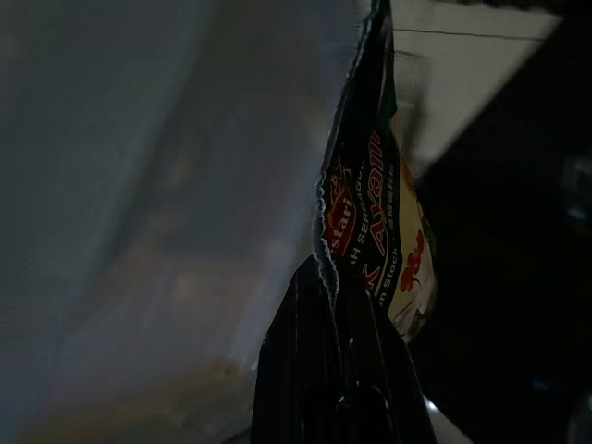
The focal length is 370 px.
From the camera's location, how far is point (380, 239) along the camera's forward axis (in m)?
0.133

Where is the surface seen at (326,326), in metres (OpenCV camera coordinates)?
(0.006, 0.022, 0.076)

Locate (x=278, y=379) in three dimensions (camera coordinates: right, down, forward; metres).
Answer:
(-0.003, 0.029, 0.067)

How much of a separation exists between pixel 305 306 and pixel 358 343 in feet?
0.047

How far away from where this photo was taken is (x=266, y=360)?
72 mm

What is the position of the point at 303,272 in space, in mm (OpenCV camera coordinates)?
(2, 12, 89)

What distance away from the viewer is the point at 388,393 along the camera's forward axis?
0.215ft

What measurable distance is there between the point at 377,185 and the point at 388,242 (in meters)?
0.023

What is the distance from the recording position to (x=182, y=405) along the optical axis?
0.332 meters

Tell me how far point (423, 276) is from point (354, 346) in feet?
0.370

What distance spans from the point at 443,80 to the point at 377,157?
2.451 feet

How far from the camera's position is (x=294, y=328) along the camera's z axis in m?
0.076

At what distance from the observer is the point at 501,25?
0.752 meters

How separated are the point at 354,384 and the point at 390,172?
90mm

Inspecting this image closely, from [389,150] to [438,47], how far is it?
2.554ft

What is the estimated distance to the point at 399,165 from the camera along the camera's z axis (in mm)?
146

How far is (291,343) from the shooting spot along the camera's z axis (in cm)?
7.3

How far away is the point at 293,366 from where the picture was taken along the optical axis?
0.068 meters
